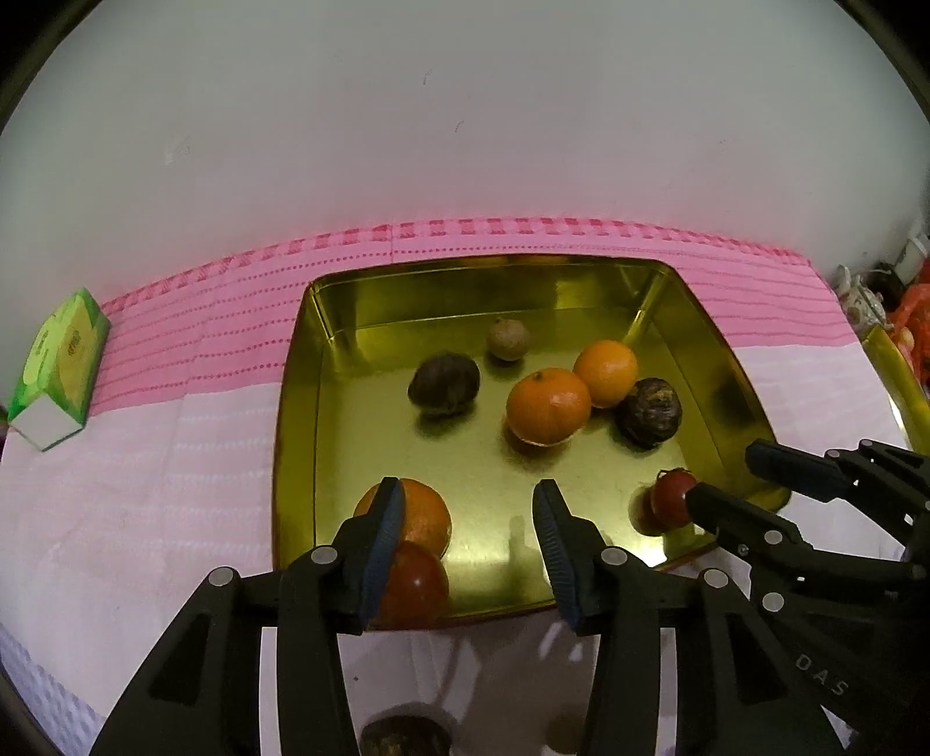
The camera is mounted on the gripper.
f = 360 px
> Size comparison in the real world: which is bigger, the dark wrinkled fruit at (443, 387) or the small tan round fruit at (508, 337)?
dark wrinkled fruit
> To reach the small tan round fruit at (508, 337), which way would the gold tin tray at (350, 429) need to slide across the image, right or left?
right
> What 3D move in camera directions (left/right, up/down, forward/back) takes the dark wrinkled fruit at (443, 387) to the position of the gold tin tray at (350, 429)? Answer in m. Roughly is fine. Use signs: + is right and down and forward.
[-0.05, 0.02, 0.02]
